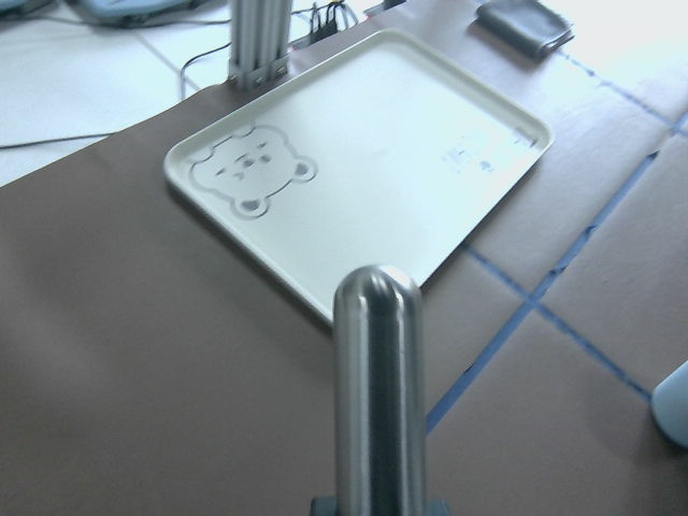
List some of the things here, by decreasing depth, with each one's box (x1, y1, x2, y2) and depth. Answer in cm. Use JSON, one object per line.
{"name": "gray folded cloth", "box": [476, 0, 573, 59], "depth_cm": 68.3}
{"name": "white plastic tray", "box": [164, 30, 553, 321], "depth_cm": 53.9}
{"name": "aluminum profile post", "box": [229, 0, 292, 90], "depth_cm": 50.6}
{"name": "light blue cup", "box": [651, 361, 688, 447], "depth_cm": 42.2}

